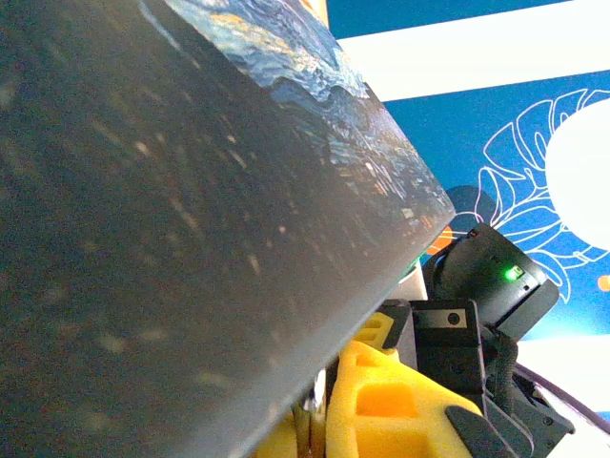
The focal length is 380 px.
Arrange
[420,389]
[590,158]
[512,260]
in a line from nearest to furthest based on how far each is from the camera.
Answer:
[420,389]
[512,260]
[590,158]

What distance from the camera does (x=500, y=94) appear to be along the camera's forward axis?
59.6cm

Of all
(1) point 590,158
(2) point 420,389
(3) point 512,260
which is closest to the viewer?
(2) point 420,389

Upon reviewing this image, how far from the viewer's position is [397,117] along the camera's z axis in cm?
61.4

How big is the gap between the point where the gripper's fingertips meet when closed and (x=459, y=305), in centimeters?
12.4

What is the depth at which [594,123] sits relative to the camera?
1.921 ft

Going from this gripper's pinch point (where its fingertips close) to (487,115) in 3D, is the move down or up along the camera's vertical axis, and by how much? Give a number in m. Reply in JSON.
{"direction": "up", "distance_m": 0.213}

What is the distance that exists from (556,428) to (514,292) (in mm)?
93

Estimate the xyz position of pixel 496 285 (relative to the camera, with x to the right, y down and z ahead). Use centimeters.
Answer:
(12.3, 3.8, 24.1)

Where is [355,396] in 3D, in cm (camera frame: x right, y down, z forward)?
(0.9, 3.2, 7.0)

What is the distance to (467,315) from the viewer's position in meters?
0.188

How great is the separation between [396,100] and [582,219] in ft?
1.163

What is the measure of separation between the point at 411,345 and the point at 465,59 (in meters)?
0.581

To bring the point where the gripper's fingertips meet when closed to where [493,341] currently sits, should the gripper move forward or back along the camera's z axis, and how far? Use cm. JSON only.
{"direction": "forward", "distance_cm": 16.1}

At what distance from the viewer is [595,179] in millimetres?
590

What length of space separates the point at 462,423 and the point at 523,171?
0.644m

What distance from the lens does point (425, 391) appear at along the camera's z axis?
2.67 inches

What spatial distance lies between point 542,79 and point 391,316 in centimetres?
60.4

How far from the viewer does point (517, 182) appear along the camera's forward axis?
0.602 meters

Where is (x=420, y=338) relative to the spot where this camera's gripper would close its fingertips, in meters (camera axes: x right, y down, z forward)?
(0.058, 0.023, 0.099)

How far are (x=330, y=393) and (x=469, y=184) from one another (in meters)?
0.609

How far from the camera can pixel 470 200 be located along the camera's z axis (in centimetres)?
61.0

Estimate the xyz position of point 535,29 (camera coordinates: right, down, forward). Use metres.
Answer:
(0.361, -0.311, 0.584)

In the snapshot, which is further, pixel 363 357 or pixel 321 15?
pixel 321 15

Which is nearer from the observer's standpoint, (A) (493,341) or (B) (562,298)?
(A) (493,341)

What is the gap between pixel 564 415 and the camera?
0.262m
